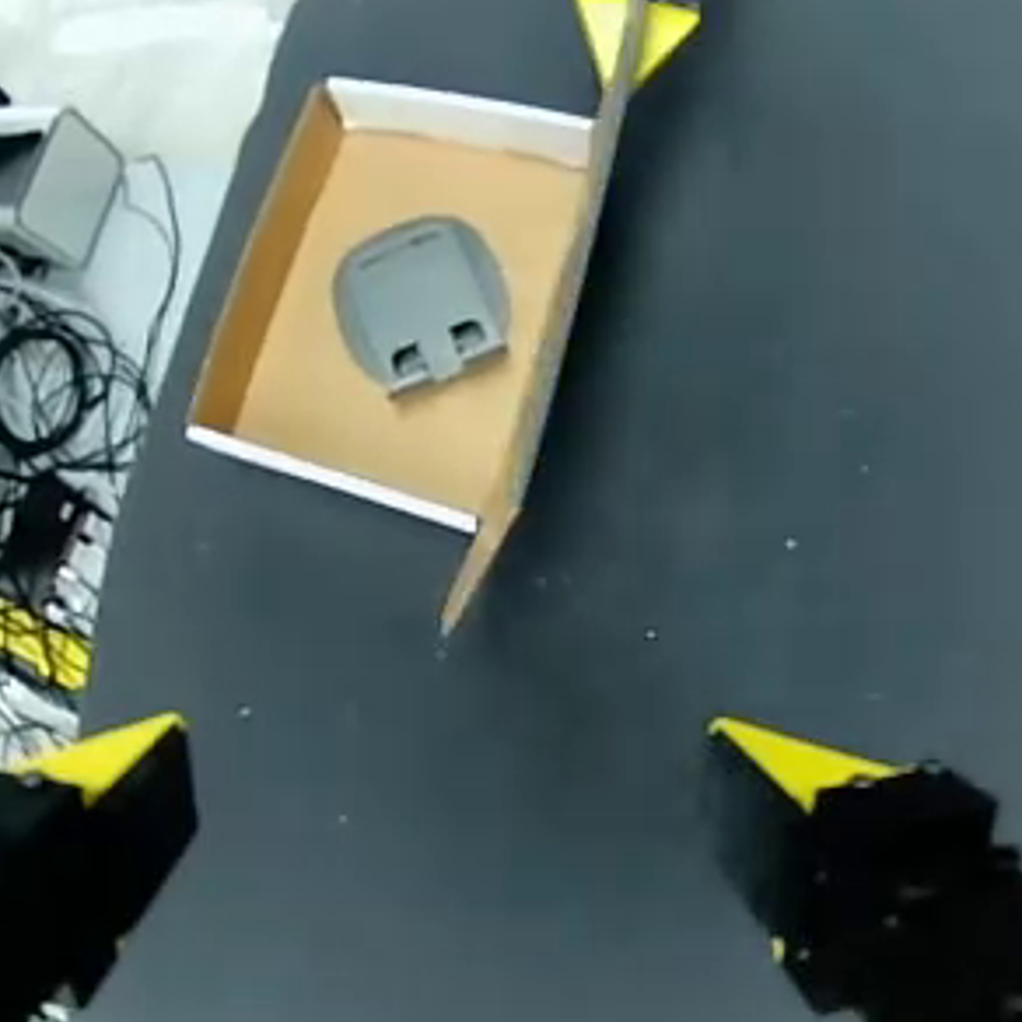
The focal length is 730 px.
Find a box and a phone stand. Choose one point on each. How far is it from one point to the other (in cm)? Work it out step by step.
Box: at (257, 274), depth ≈ 34.9 cm
Phone stand: at (418, 306), depth ≈ 34.3 cm
Difference in the image plane ≈ 8.3 cm
Depth difference = 34.9 - 34.3 = 0.6 cm
Distance = √(difference in the image plane² + depth difference²) = √(8.3² + 0.6²) = 8.3 cm
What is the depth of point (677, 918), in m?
0.30
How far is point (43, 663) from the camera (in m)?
1.13
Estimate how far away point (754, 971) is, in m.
0.29
